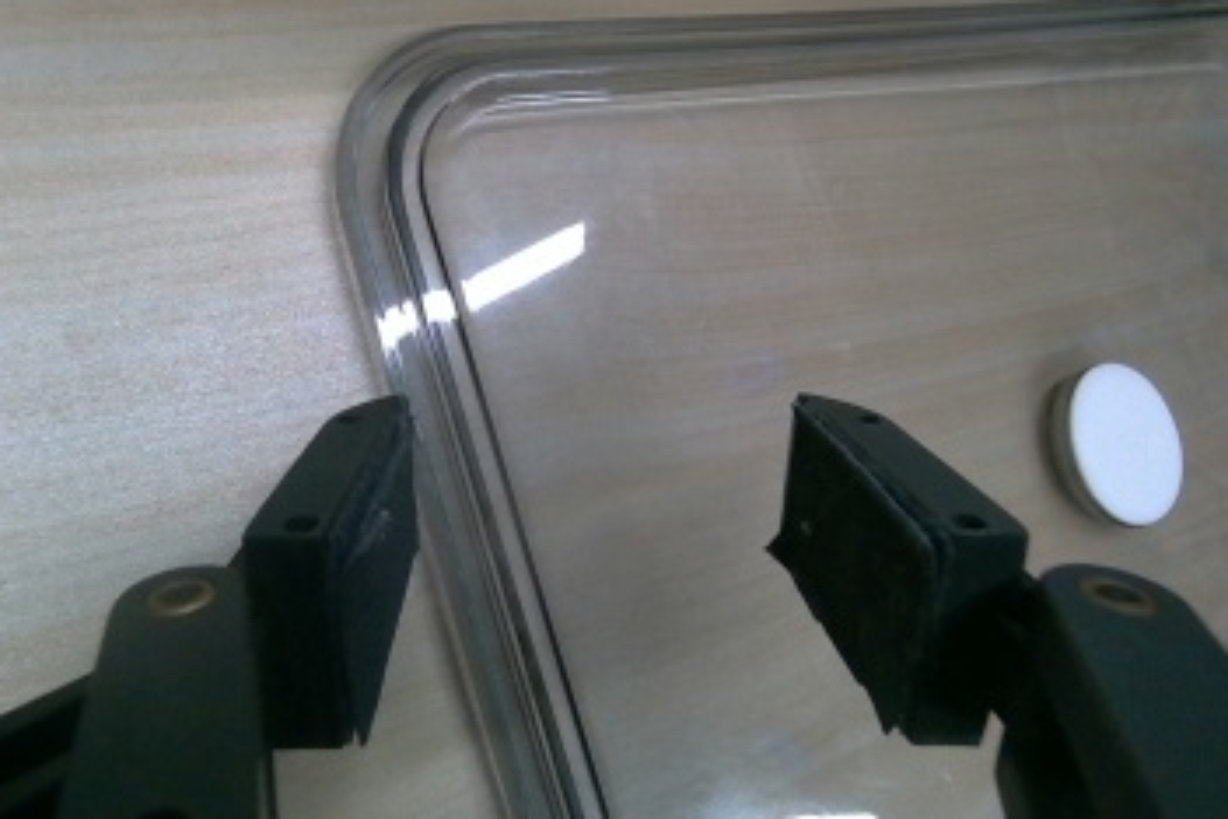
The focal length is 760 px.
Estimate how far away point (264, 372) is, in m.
0.103
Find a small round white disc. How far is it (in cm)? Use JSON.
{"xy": [1117, 439], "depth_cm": 16.5}
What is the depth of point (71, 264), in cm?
9.6
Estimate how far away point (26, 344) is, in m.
0.093
